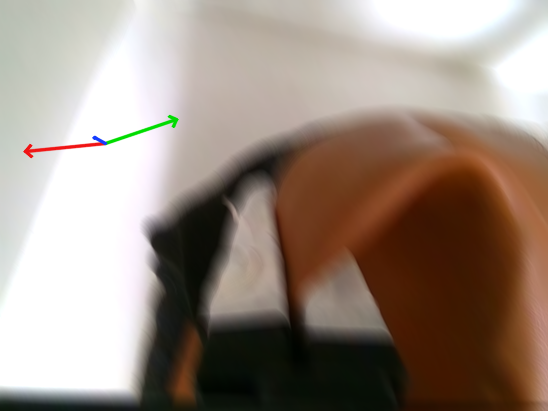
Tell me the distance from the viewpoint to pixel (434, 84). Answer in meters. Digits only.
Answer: 0.494
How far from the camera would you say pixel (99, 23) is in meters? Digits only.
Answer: 0.332
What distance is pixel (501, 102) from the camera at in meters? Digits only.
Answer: 0.506
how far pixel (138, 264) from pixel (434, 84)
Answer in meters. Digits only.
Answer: 0.422
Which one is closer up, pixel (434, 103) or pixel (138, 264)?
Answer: pixel (138, 264)
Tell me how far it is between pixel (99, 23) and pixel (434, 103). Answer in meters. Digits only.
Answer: 0.392
